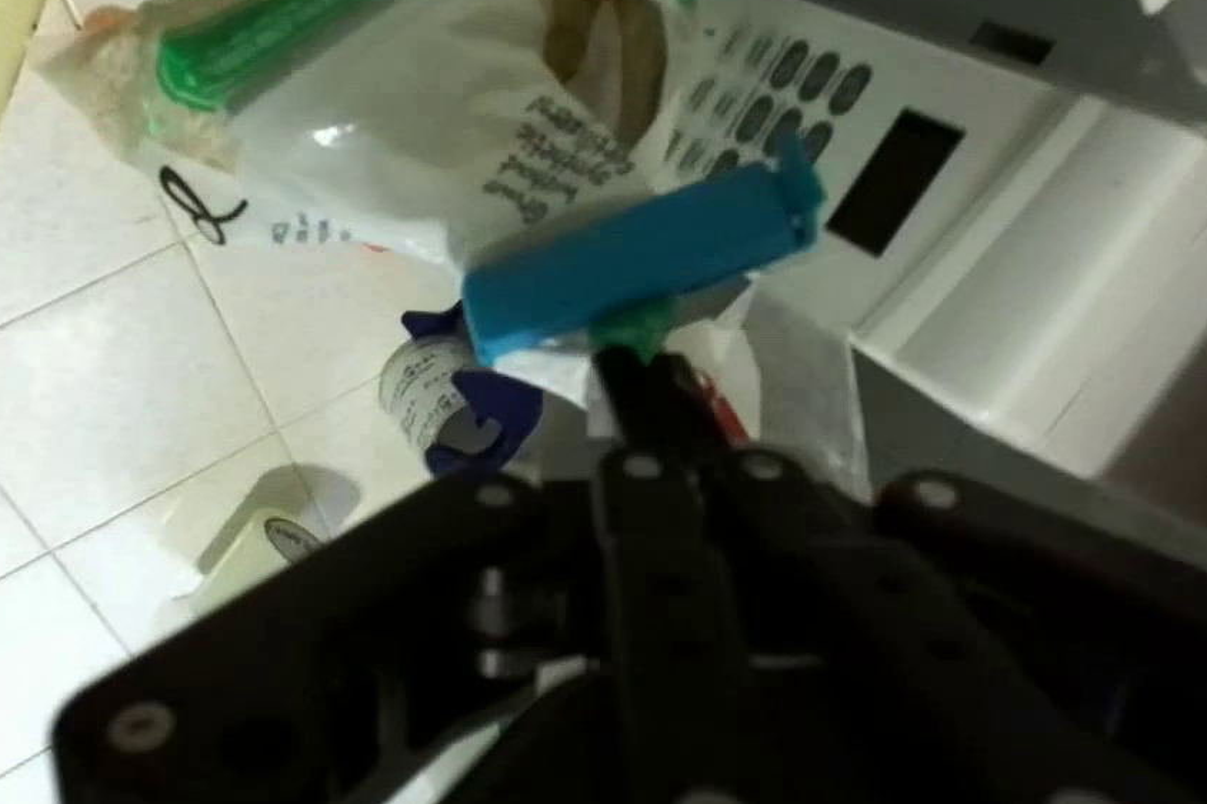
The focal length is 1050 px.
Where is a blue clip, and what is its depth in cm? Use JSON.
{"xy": [642, 254], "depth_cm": 15.8}
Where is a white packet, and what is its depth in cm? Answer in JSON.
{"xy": [440, 94], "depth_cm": 15.4}
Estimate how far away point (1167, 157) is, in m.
0.231
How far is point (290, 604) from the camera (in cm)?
10.1
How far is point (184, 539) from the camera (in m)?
0.483
